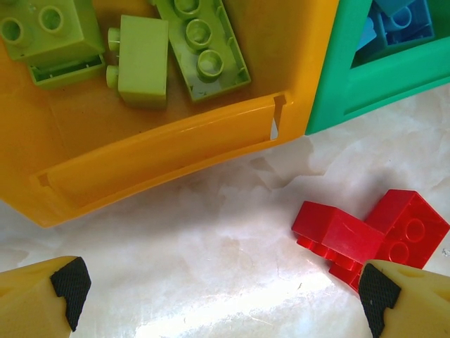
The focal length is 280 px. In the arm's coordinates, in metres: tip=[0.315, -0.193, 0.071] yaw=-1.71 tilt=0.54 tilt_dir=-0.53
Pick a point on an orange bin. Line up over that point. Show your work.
Orange bin: pixel (63, 148)
Where the gripper would land: (198, 238)
Gap right in the picture ≈ -0.066 m
Gap up in the picture ≈ 0.046 m
Picture right, in the arm's axes = (cos(yaw), sin(yaw)) = (cos(-1.71), sin(-1.71)) = (-0.139, -0.990)
Picture up, in the arm's axes = (-sin(yaw), cos(yaw)) = (0.990, -0.139)
Move = gap right · picture right + gap up · picture up = -0.066 · (-0.139, -0.990) + 0.046 · (0.990, -0.139) = (0.055, 0.059) m
Goal = tip + move = (0.315, -0.193) + (0.055, 0.059) = (0.370, -0.134) m
Length of the move = √(0.055² + 0.059²) = 0.081 m
Already lined up (within 0.02 m)? 0.081 ≥ 0.02, so no
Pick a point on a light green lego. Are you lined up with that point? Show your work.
Light green lego: pixel (141, 40)
Where the gripper would land: (198, 238)
Gap right in the picture ≈ -0.030 m
Gap up in the picture ≈ 0.089 m
Picture right, in the arm's axes = (cos(yaw), sin(yaw)) = (cos(-1.71), sin(-1.71)) = (-0.139, -0.990)
Picture up, in the arm's axes = (-sin(yaw), cos(yaw)) = (0.990, -0.139)
Move = gap right · picture right + gap up · picture up = -0.030 · (-0.139, -0.990) + 0.089 · (0.990, -0.139) = (0.092, 0.017) m
Goal = tip + move = (0.315, -0.193) + (0.092, 0.017) = (0.407, -0.176) m
Length of the move = √(0.092² + 0.017²) = 0.094 m
Lined up (within 0.02 m)? 0.094 ≥ 0.02, so no
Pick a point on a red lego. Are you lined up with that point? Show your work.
Red lego: pixel (402, 232)
Where the gripper would land: (198, 238)
Gap right in the picture ≈ 0.110 m
Gap up in the picture ≈ 0.004 m
Picture right, in the arm's axes = (cos(yaw), sin(yaw)) = (cos(-1.71), sin(-1.71)) = (-0.139, -0.990)
Picture up, in the arm's axes = (-sin(yaw), cos(yaw)) = (0.990, -0.139)
Move = gap right · picture right + gap up · picture up = 0.110 · (-0.139, -0.990) + 0.004 · (0.990, -0.139) = (-0.011, -0.109) m
Goal = tip + move = (0.315, -0.193) + (-0.011, -0.109) = (0.304, -0.302) m
Length of the move = √((-0.011)² + (-0.109)²) = 0.110 m
Lined up (within 0.02 m)? 0.110 ≥ 0.02, so no
